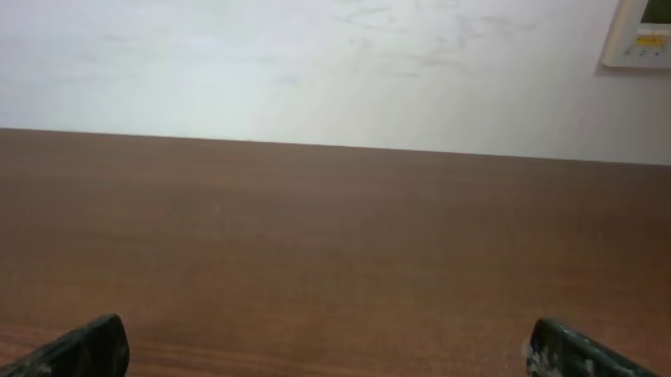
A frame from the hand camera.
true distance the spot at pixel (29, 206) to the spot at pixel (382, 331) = 16.6 inches
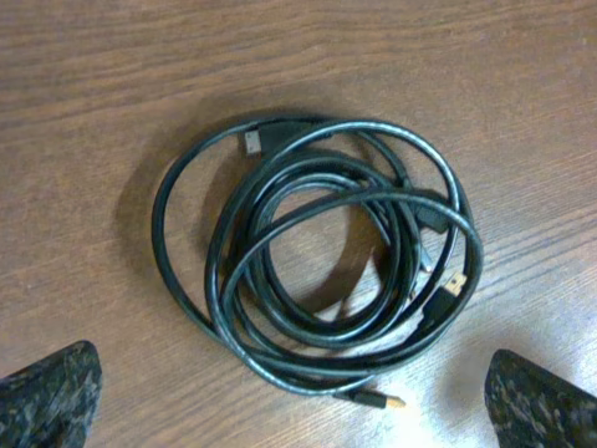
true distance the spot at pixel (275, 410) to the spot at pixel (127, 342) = 3.4 inches
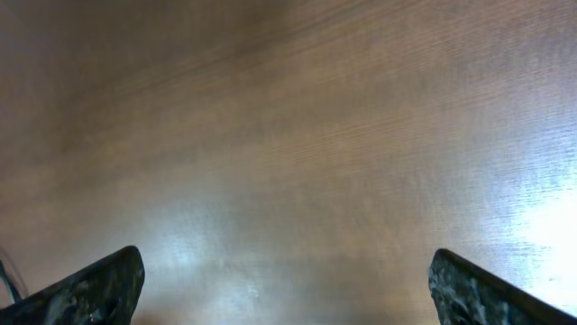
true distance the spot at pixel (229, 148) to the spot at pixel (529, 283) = 10.6 inches
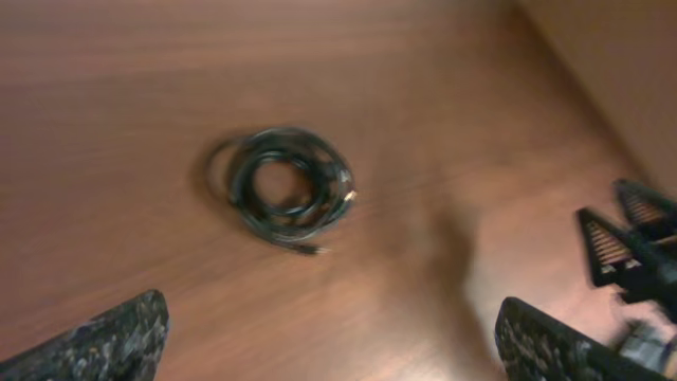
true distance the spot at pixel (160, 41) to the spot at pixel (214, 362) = 16.8 inches
